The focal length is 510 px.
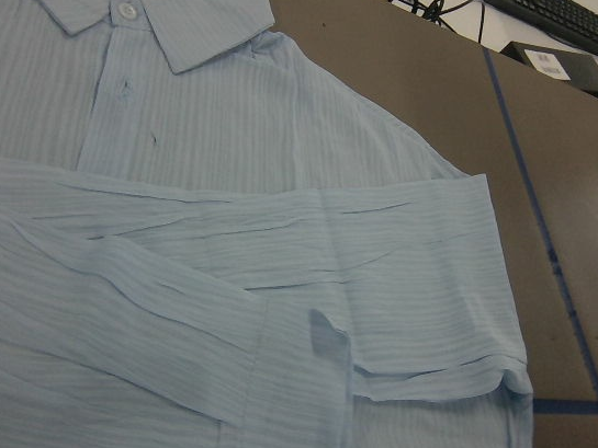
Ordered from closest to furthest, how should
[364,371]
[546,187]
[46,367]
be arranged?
1. [46,367]
2. [364,371]
3. [546,187]

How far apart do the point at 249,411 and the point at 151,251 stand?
0.097m

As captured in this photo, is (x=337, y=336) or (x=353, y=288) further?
(x=353, y=288)

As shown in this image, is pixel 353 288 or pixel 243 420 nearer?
pixel 243 420

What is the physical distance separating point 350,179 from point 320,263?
0.083 meters

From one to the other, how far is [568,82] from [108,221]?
0.710m

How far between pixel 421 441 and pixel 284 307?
0.368 feet

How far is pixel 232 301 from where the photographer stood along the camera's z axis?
0.904ft

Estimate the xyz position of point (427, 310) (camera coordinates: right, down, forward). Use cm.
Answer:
(8.8, 5.9, 34.6)

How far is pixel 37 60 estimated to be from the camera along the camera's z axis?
29.8 centimetres

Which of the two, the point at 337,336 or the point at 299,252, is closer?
the point at 337,336

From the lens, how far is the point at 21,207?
0.822 feet

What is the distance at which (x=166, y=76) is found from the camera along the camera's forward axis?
0.339 meters

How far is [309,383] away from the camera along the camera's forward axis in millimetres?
270

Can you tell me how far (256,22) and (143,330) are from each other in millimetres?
258

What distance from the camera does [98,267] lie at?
9.90 inches

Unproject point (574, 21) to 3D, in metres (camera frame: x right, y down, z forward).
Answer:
(0.564, -0.416, 1.041)

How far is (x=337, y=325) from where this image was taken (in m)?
0.301

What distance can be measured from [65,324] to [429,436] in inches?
8.22

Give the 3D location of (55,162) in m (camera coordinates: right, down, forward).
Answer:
(-0.128, -0.032, 0.272)

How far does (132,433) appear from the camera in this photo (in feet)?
0.733

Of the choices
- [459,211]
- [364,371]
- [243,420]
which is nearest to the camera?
[243,420]

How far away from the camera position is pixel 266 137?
354 mm
